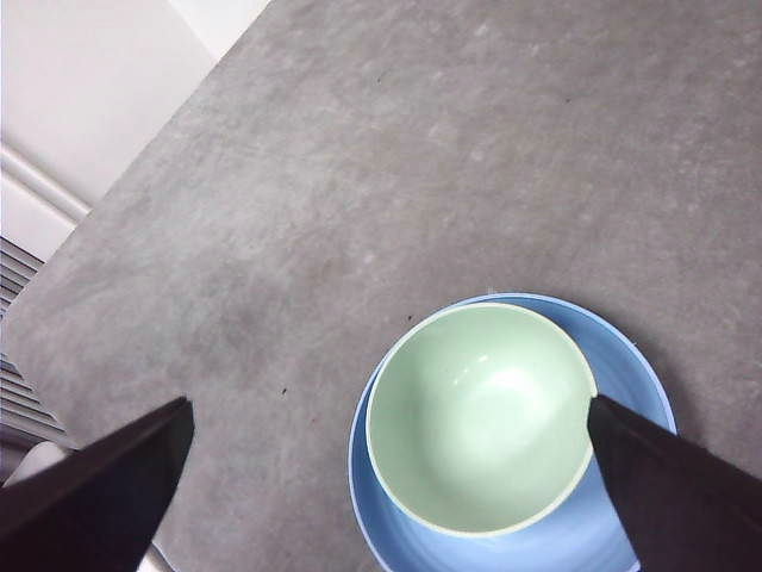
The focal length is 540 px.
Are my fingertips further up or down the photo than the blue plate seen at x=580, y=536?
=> Up
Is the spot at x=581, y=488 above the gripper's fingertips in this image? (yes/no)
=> No
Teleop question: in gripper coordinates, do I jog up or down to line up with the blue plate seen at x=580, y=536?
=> Down
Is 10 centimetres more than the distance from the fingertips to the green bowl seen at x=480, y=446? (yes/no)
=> No
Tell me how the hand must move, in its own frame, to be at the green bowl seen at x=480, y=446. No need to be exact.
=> Right 6 centimetres / down 16 centimetres / forward 19 centimetres
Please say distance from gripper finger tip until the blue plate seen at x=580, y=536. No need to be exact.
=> 24 centimetres
